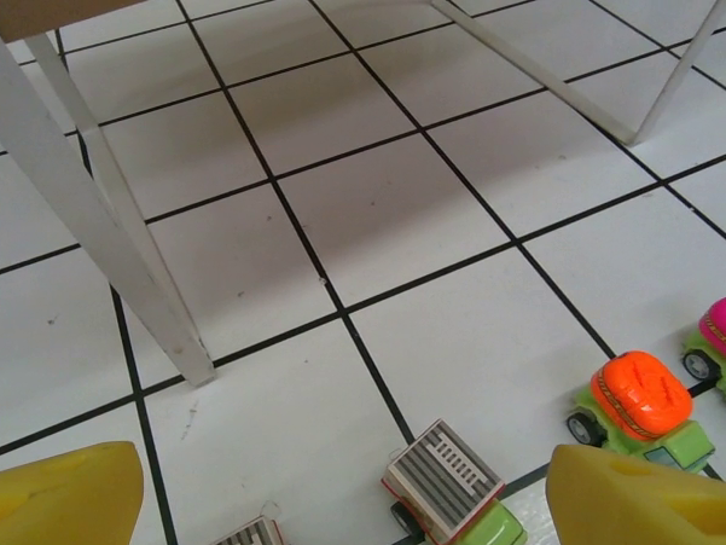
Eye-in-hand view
Tell me how far into the scene the orange-topped vehicle located at column 638, row 404 sits, measured from the camera. Report lengths in mm. Digits only.
Answer: 165
Should the hand be moved left or right to match up with the orange-topped vehicle located at column 638, row 404?
Answer: right
